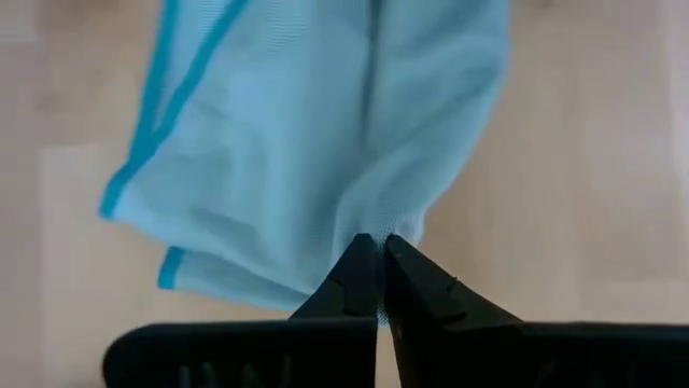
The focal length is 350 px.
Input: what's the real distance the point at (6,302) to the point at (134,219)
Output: 7.3 centimetres
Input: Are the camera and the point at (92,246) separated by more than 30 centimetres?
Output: nope
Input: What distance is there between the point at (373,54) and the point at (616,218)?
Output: 13.0 centimetres
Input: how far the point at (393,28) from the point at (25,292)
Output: 19.7 centimetres
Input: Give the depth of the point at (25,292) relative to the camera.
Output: 15.2 centimetres
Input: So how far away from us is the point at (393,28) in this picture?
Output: 14.5 centimetres
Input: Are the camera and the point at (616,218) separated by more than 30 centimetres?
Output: nope
